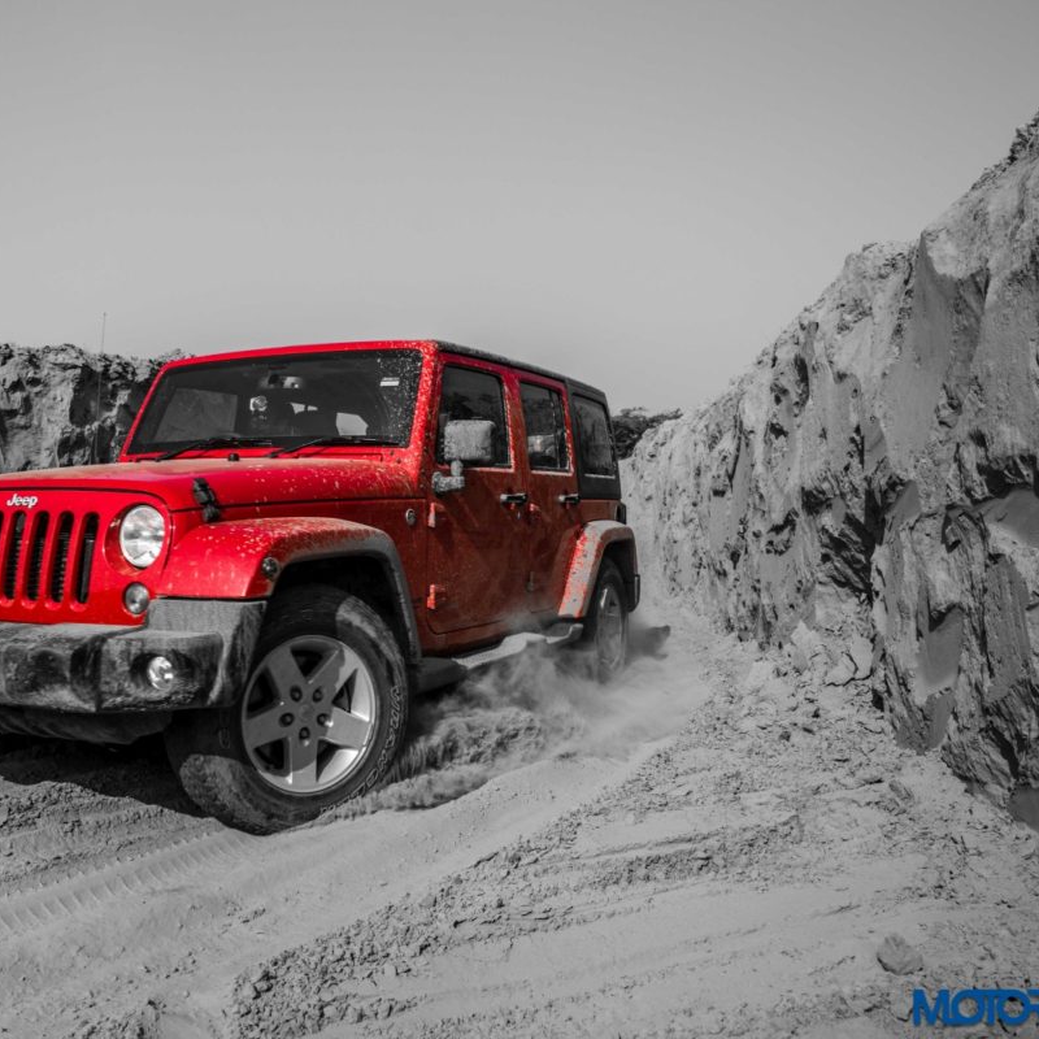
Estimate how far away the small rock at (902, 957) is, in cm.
223.0
